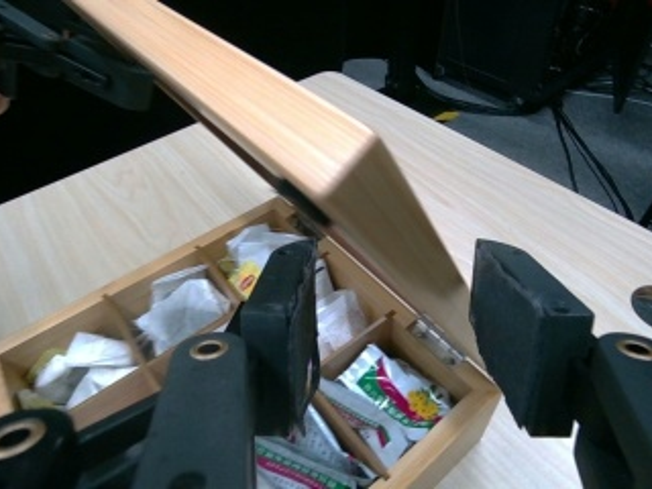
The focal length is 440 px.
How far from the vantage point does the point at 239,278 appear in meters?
0.332

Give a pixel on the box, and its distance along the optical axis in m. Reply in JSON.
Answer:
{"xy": [435, 449], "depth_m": 0.223}

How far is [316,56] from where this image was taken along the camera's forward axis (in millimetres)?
1472

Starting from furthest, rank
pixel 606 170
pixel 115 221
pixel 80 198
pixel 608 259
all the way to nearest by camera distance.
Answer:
pixel 606 170 > pixel 80 198 > pixel 115 221 > pixel 608 259

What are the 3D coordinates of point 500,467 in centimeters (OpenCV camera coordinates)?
(11.4, 14.6, 28.2)

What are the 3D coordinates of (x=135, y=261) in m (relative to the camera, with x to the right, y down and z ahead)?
(-0.183, 0.017, 0.439)

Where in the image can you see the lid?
[261,113]

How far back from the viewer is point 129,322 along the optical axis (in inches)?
12.55

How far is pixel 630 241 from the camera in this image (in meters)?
0.406

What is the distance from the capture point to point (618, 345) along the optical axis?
64mm

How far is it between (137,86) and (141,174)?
333 mm

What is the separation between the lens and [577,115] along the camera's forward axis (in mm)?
1685

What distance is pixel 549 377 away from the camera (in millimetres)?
70

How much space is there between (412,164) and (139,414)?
1.580 feet

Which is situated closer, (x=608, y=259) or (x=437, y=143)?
(x=608, y=259)

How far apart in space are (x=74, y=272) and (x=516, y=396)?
17.76 inches

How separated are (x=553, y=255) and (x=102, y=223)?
45.6 centimetres

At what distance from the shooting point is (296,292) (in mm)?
77

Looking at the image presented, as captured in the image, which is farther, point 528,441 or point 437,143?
point 437,143
